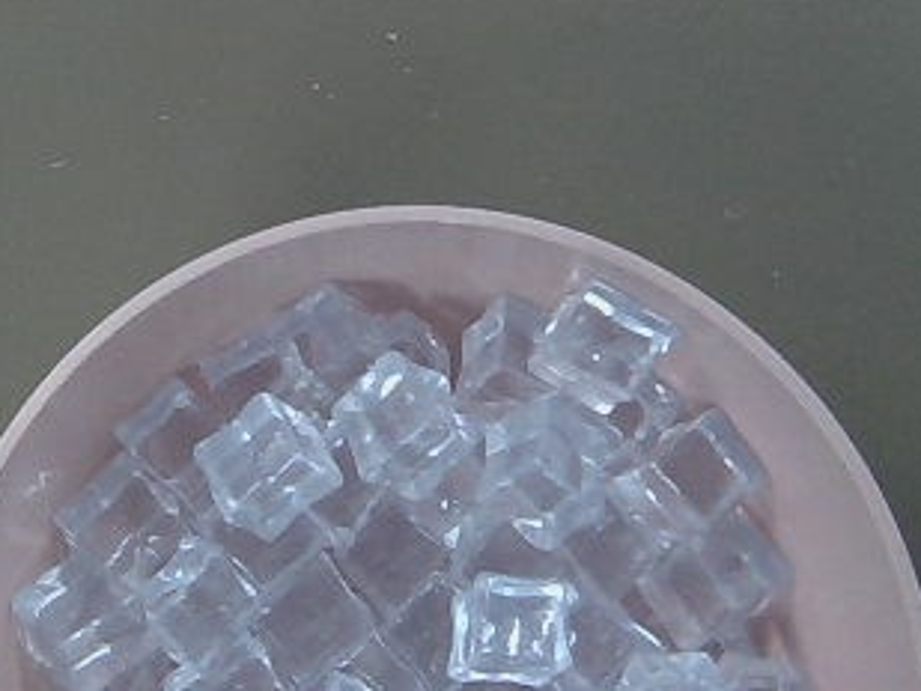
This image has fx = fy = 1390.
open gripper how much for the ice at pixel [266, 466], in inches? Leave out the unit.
1.1
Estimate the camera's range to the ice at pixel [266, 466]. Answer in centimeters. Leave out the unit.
31.0
